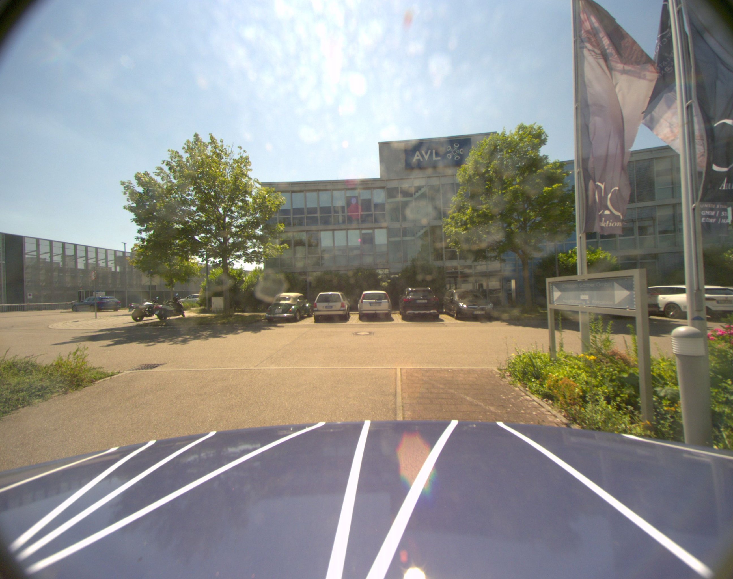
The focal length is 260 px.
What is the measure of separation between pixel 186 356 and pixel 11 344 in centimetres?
761

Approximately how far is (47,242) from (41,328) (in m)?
32.1

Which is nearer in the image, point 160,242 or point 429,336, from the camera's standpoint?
point 429,336

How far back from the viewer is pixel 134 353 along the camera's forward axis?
24.4 ft

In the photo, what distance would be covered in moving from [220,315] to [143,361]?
8.26 m

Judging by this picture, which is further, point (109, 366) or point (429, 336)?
point (429, 336)

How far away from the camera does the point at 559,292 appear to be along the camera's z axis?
148 inches

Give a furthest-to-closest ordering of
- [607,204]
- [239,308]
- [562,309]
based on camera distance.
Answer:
1. [239,308]
2. [607,204]
3. [562,309]

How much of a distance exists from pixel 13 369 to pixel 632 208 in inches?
415

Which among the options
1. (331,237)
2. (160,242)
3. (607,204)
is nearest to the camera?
(607,204)

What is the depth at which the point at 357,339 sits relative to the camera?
8.91 m

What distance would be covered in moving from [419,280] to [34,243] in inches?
1838

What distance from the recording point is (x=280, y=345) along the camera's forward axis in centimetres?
825

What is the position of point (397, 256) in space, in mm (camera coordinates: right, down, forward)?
(2882, -3499, 25426)

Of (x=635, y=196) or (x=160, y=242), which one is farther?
(x=160, y=242)

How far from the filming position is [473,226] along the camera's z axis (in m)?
15.2

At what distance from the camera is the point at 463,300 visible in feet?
51.3

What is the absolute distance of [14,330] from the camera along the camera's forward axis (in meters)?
12.5

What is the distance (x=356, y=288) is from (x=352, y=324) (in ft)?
21.1

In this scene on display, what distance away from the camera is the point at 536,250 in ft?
45.9

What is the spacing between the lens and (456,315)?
1256 centimetres

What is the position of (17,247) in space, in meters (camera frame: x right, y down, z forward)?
(-40.99, -5.20, 30.08)

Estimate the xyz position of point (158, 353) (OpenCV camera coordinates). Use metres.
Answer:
(-6.04, 1.75, 7.43)
